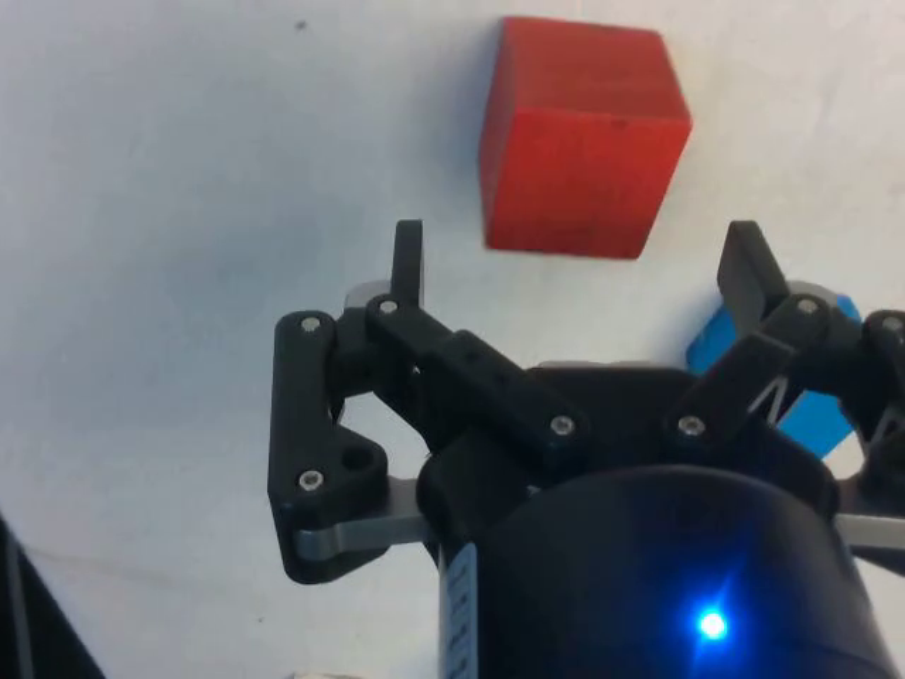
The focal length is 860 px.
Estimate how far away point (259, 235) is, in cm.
31.6
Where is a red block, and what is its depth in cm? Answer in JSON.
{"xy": [588, 120], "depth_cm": 22.6}
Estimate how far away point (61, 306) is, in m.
0.340
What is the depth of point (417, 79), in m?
0.272
